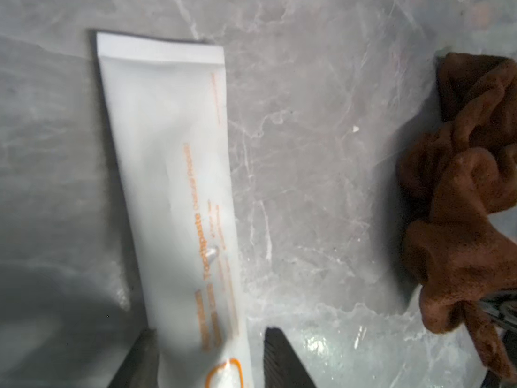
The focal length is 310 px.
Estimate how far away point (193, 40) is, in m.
0.13
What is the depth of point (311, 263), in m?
0.16
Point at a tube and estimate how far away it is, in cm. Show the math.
Pixel: (171, 175)
Edges: (132, 243), (236, 232)
Size in the image = √((236 − 132)² + (243 − 232)²) = 105 px
Physical size ≈ 4.2 cm
Distance from the camera = focal length × physical size / size in the image = 310 × 4.2 / 105 = 12.4 cm
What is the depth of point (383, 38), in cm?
20.4
